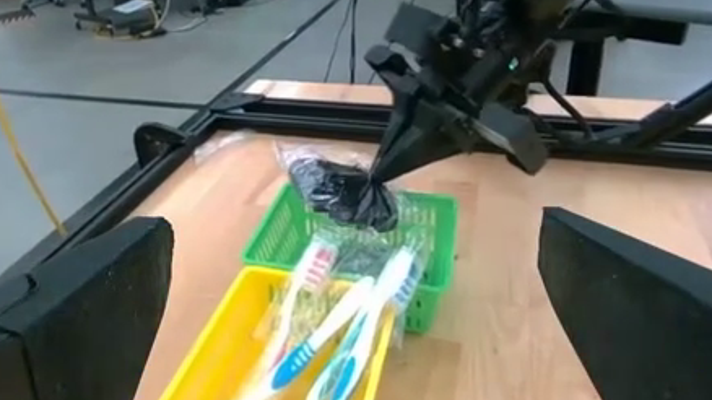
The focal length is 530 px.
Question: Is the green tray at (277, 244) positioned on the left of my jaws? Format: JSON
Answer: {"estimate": true}

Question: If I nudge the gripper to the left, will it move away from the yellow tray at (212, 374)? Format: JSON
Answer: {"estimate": false}

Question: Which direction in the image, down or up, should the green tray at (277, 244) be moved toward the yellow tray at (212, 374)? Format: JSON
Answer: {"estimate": "down"}

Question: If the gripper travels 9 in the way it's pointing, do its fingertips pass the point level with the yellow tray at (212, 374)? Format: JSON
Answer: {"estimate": true}

